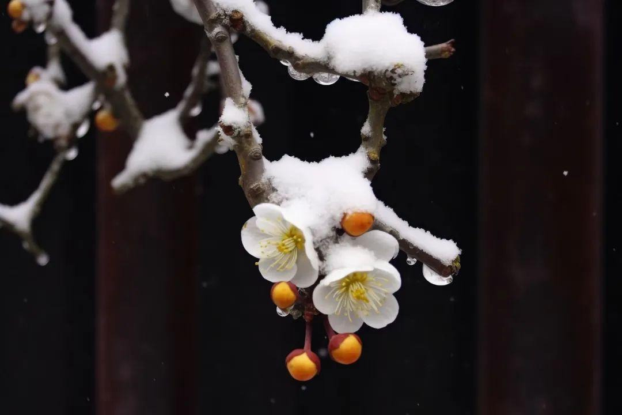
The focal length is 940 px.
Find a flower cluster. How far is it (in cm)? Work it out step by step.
Location: (338, 284)
Endpoints: (258, 204), (374, 328)
Size in pixels = √((374 − 258)² + (328 − 204)²) = 170 px
Real size ≈ 3.9 cm
Distance = focal length × real size / size in pixels = 940 × 3.9 / 170 = 21.6 cm
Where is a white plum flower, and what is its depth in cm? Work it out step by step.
Location: (360, 283)
Endpoints: (341, 332), (380, 231)
Size in pixels = √((380 − 341)² + (332 − 231)²) = 108 px
Real size ≈ 2.5 cm
Distance = focal length × real size / size in pixels = 940 × 2.5 / 108 = 21.8 cm
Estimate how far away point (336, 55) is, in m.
0.23
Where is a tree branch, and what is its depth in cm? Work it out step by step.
Location: (420, 252)
Endpoints: (374, 224), (456, 274)
Size in pixels = √((456 − 374)² + (274 − 224)²) = 96 px
Real size ≈ 2.3 cm
Distance = focal length × real size / size in pixels = 940 × 2.3 / 96 = 22.5 cm
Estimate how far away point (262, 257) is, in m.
0.22
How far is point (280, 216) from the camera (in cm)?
21.2
